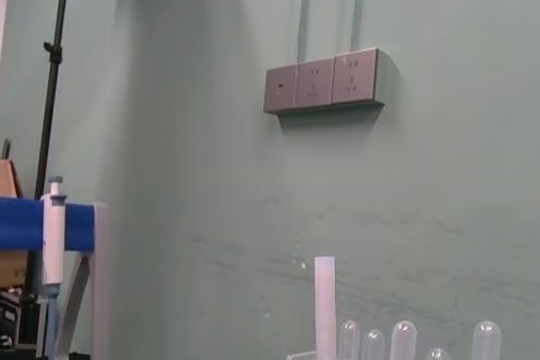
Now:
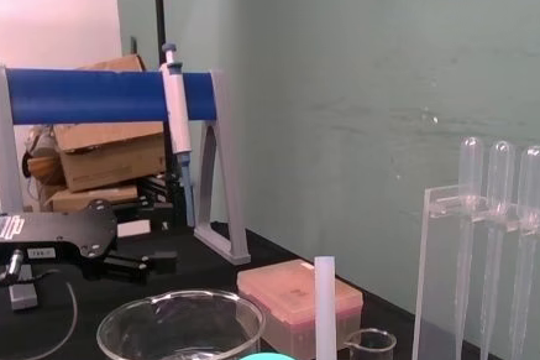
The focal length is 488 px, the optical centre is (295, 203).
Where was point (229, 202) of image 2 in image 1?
[94, 336]
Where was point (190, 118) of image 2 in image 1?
[66, 248]
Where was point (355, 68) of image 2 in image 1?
[234, 209]
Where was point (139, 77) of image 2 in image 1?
[17, 204]
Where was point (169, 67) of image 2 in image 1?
[53, 198]
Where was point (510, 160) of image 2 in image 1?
[356, 338]
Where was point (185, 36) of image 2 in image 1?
[67, 149]
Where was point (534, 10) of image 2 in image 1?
[386, 185]
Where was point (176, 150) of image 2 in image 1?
[46, 281]
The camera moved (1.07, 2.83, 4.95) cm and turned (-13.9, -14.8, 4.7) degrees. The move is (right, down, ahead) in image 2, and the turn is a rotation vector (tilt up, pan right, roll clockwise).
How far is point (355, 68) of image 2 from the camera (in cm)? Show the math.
In image 1: (234, 209)
Lens distortion: small
Corrected for the turn = (234, 209) rotated by (13.9, 14.8, -4.7) degrees = (357, 88)
Disparity in y = 88 - 68 = 20 px
Pixels from centre = 88 - 203 = -115 px
Depth = (focal length * move down - pixels from centre * move ahead) / disparity = (488 * 2.83 - (-115) * 4.95) / 20 = (1381.04 - (-569.25)) / 20 = 1950.29 / 20 = 97.5 cm
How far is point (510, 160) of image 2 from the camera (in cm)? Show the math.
In image 1: (356, 338)
Lens distortion: small
Corrected for the turn = (356, 338) rotated by (13.9, 14.8, -4.7) degrees = (494, 210)
Disparity in y = 210 - 160 = 50 px
Pixels from centre = 210 - 203 = 7 px
Depth = (focal length * move down - pixels from centre * move ahead) / disparity = (488 * 2.83 - 7 * 4.95) / 50 = (1381.04 - 34.65) / 50 = 1346.39 / 50 = 26.9 cm
